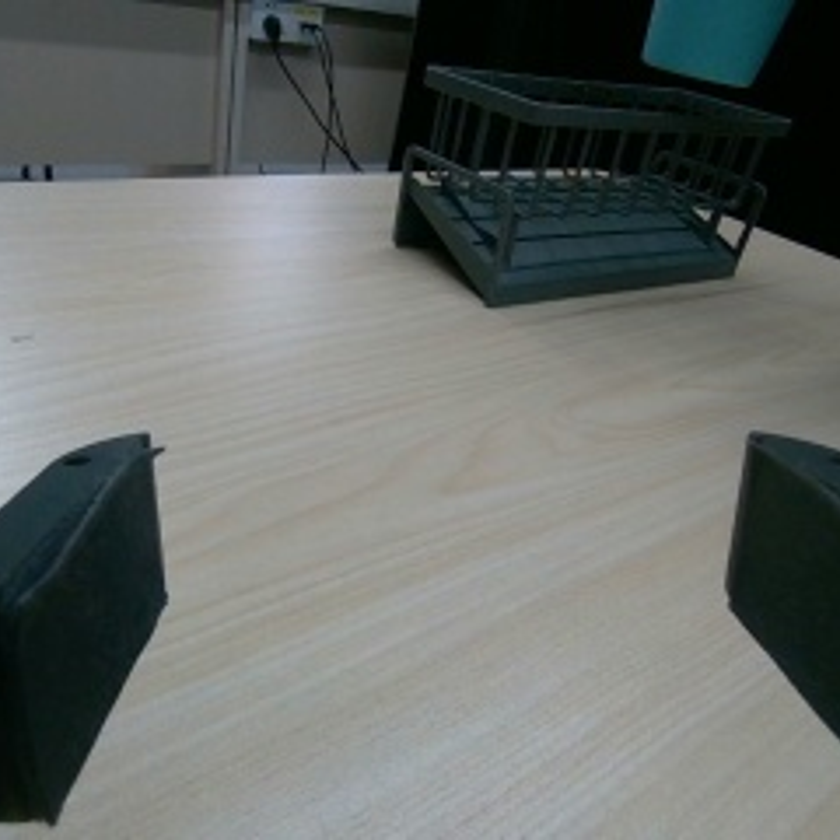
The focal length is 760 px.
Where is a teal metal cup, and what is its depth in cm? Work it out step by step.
Location: (712, 36)
Endpoints: (645, 43), (771, 43)
Span in the image = 771 - 645 = 126 px
Physical span ~ 6.2 cm
Depth = focal length * physical span / span in the image = 760 * 6.2 / 126 = 37.4 cm
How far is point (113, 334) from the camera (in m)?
0.322
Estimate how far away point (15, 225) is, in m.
0.404
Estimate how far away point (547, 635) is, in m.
0.217
